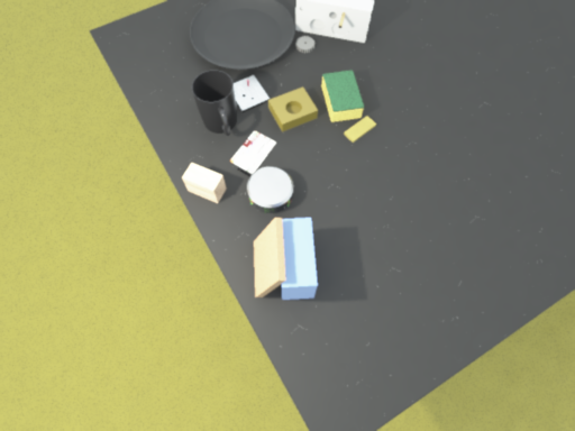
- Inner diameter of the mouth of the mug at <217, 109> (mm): 75
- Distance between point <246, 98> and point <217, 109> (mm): 121
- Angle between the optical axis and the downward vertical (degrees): 24
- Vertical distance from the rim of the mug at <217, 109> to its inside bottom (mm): 93
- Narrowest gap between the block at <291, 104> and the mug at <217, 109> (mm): 67
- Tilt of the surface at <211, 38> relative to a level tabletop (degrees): 0
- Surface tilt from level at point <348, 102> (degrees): 2
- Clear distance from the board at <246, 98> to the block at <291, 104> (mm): 16
